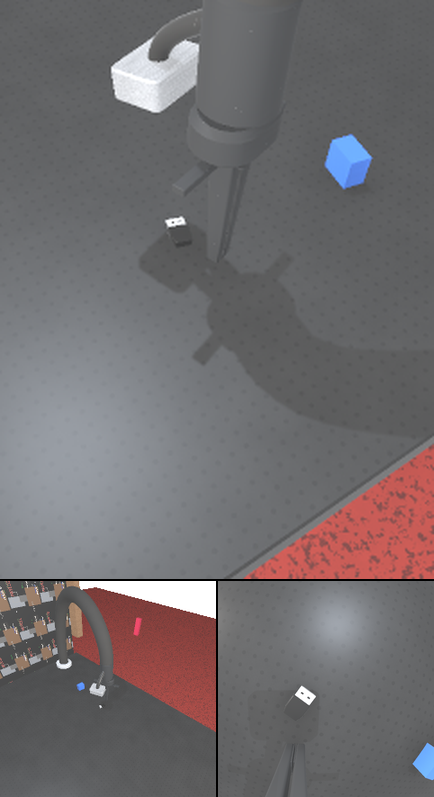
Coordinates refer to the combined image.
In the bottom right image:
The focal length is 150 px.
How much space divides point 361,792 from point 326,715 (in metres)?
0.112

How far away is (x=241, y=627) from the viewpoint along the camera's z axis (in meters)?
0.106

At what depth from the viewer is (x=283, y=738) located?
4.88 inches

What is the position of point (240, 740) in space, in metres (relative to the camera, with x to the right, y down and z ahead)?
(-0.082, 0.050, 0.121)

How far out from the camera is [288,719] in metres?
0.122

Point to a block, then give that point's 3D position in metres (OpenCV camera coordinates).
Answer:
(430, 761), at (0.119, 0.079, 0.123)

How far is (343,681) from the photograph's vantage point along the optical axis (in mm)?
121

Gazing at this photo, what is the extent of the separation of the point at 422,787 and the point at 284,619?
0.280 meters

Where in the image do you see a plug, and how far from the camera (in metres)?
[299, 703], 0.113 metres

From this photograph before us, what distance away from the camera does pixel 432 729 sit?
0.140m

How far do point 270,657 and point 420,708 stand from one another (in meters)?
0.154

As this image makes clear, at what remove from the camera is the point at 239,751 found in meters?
0.122

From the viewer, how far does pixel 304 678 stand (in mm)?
118

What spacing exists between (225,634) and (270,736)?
10.3cm

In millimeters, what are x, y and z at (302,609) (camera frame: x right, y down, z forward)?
(-18, -66, 109)

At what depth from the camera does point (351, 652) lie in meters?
0.119
